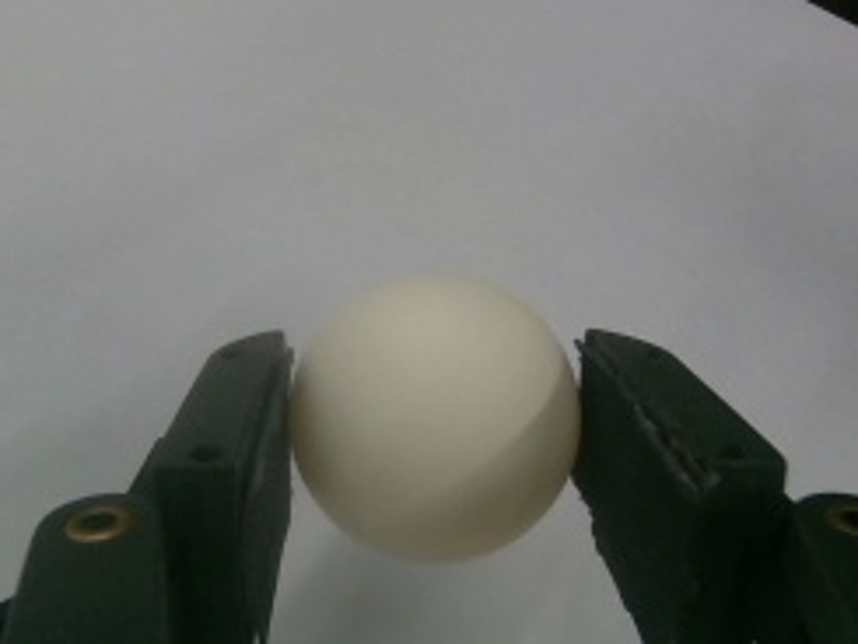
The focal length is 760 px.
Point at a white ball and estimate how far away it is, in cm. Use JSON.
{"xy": [432, 418], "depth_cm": 7.8}
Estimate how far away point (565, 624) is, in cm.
15.2
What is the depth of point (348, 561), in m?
0.151
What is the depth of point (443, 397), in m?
0.077
